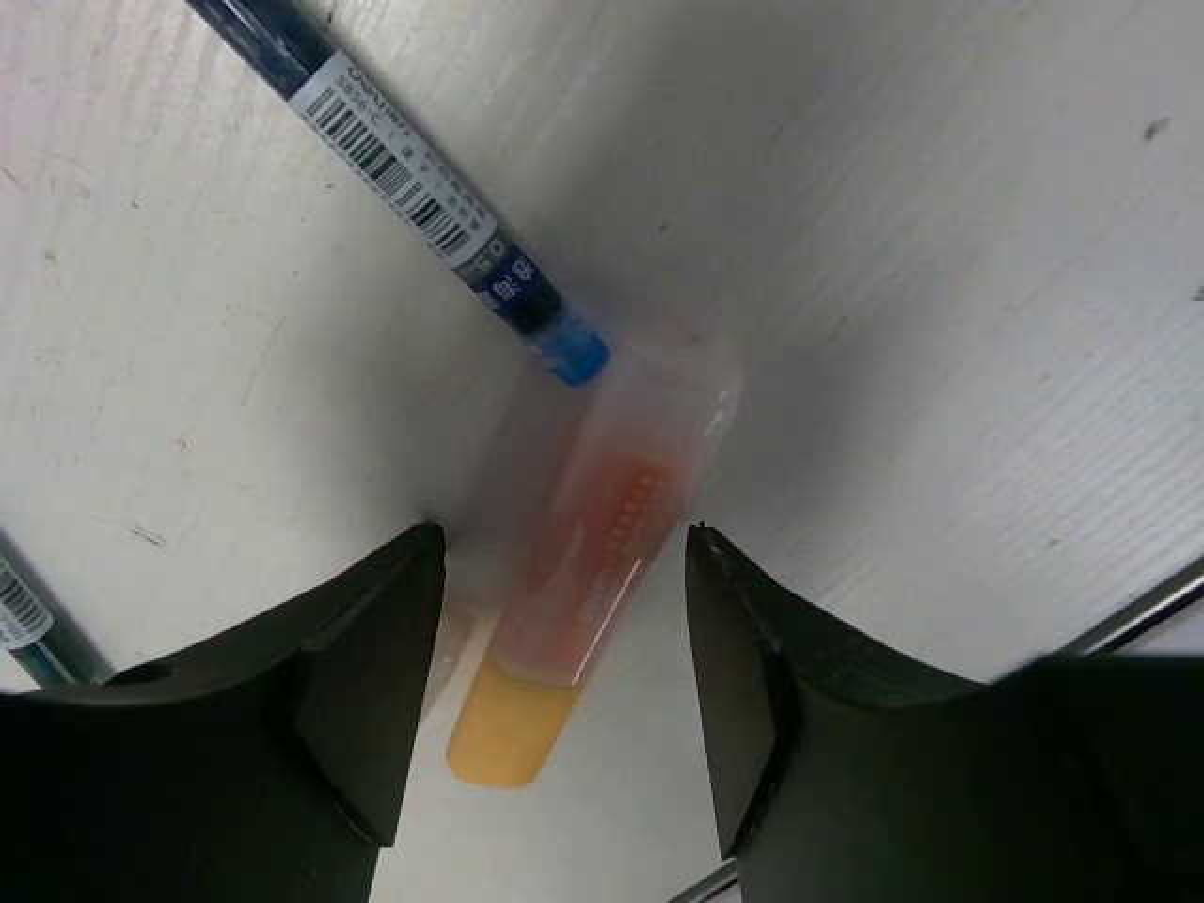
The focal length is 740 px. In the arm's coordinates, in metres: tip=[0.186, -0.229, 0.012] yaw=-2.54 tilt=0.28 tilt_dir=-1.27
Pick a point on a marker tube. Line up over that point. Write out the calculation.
Marker tube: at (591, 565)
Where the gripper would land: (561, 541)
Offset right in the picture ~ 0.006 m
Offset up in the picture ~ 0.003 m
Picture right, in the arm's axes = (cos(yaw), sin(yaw)) = (cos(-2.54), sin(-2.54)) = (-0.824, -0.566)
Picture up, in the arm's axes = (-sin(yaw), cos(yaw)) = (0.566, -0.824)
Move = offset right * picture right + offset up * picture up = 0.006 * (-0.824, -0.566) + 0.003 * (0.566, -0.824) = (-0.003, -0.006) m
New position = tip + move = (0.186, -0.229) + (-0.003, -0.006) = (0.183, -0.235) m
Length of the move = sqrt((-0.003)**2 + (-0.006)**2) = 0.007 m
Lined up already (within 0.02 m)? 0.007 < 0.02, so yes
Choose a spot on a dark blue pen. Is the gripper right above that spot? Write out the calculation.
Dark blue pen: at (405, 187)
Where the gripper would land: (561, 541)
Offset right in the picture ~ -0.019 m
Offset up in the picture ~ 0.073 m
Picture right, in the arm's axes = (cos(yaw), sin(yaw)) = (cos(-2.54), sin(-2.54)) = (-0.824, -0.566)
Picture up, in the arm's axes = (-sin(yaw), cos(yaw)) = (0.566, -0.824)
Move = offset right * picture right + offset up * picture up = -0.019 * (-0.824, -0.566) + 0.073 * (0.566, -0.824) = (0.057, -0.049) m
New position = tip + move = (0.186, -0.229) + (0.057, -0.049) = (0.243, -0.278) m
Length of the move = sqrt(0.057**2 + (-0.049)**2) = 0.075 m
Lined up (within 0.02 m)? 0.075 >= 0.02, so no
